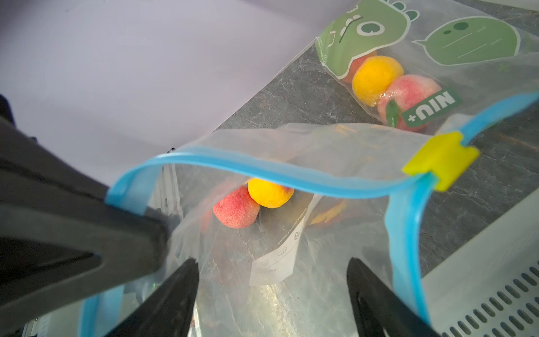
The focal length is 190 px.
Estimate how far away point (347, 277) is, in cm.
9.5
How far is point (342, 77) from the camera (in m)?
0.348
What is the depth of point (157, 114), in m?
0.500
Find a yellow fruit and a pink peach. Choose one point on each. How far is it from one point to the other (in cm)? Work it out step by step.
Yellow fruit: at (270, 193), depth ≈ 27.4 cm
Pink peach: at (236, 208), depth ≈ 29.8 cm
Gap across the image ≈ 5.9 cm
Depth gap = 29.8 − 27.4 = 2.4 cm
Straight-line distance = √(gap across the image² + depth gap²) = √(5.9² + 2.4²) = 6.4 cm
